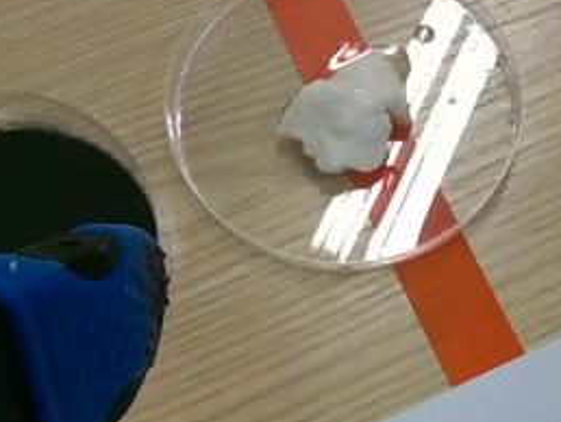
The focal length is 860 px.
<question>What's the difference between how far the spot at pixel x=505, y=296 is and how far the spot at pixel x=83, y=283 is from the camera?</question>
<answer>Estimated 10.6 cm.</answer>
<question>Find the depth of the petri dish seen at x=214, y=159.</question>
<answer>Close to 22.8 cm.</answer>
<question>Give me the depth of the spot at pixel x=490, y=368.</question>
<answer>Its depth is about 19.9 cm.</answer>
<question>What is the depth value of the spot at pixel x=518, y=151?</question>
<answer>The depth is 22.0 cm.</answer>
